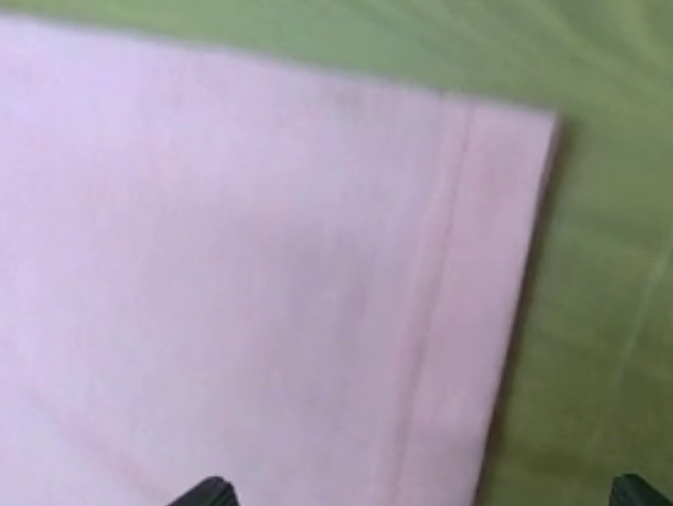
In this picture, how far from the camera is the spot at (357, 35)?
Close to 198 mm.
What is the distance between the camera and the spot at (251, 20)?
It's roughly 205 mm from the lens.
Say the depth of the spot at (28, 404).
Close to 226 mm.
